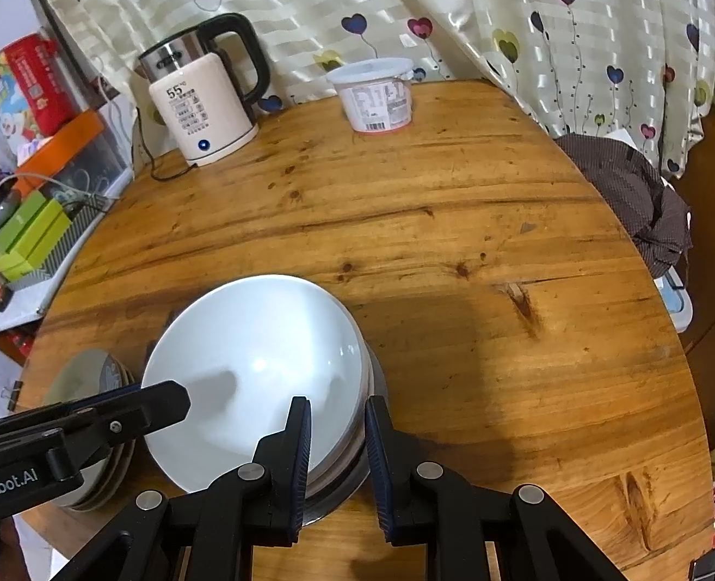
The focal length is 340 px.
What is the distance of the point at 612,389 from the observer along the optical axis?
6.26 inches

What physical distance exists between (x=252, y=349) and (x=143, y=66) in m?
0.526

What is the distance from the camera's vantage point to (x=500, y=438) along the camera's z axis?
0.532 feet

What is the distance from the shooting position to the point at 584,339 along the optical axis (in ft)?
0.607

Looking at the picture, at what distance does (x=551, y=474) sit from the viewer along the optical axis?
14.1cm

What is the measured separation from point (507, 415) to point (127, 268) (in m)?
0.448

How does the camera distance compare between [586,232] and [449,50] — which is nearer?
[586,232]

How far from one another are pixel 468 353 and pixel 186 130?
1.719ft

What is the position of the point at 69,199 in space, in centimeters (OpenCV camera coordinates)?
(-64.7, -23.1, 53.3)

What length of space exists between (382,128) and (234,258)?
260 mm

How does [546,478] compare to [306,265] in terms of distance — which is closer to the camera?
[546,478]

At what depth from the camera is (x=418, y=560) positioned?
12.8 cm

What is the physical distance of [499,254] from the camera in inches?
9.61

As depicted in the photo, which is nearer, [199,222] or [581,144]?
[199,222]

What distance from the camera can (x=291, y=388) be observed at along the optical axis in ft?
0.537

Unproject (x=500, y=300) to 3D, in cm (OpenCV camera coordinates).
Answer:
(10.0, 0.6, 21.9)

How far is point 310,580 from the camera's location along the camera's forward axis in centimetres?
12.9

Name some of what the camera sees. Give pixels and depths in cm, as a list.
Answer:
- wooden counter (441, 254): 25.7 cm
- white bowl (256, 369): 17.0 cm
